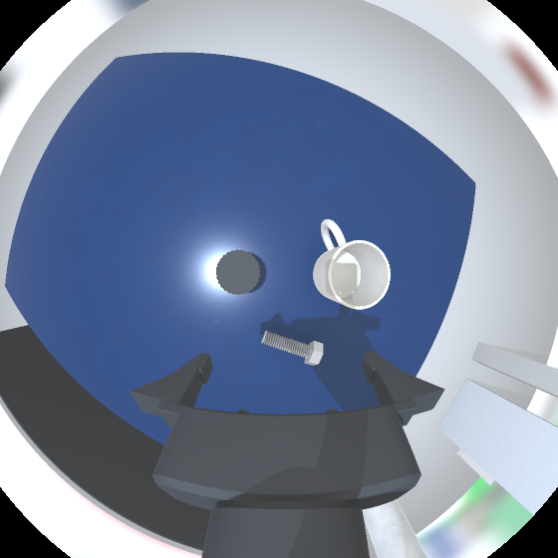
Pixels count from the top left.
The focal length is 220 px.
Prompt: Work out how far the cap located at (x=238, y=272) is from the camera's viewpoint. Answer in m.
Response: 0.272 meters

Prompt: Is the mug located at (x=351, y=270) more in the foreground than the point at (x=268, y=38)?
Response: yes

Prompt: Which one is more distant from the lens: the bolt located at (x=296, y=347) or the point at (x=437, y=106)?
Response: the point at (x=437, y=106)

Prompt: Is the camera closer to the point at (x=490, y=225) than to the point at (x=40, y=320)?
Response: no

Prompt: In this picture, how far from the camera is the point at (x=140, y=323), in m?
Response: 0.297 meters

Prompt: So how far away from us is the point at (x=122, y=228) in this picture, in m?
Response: 0.292 meters

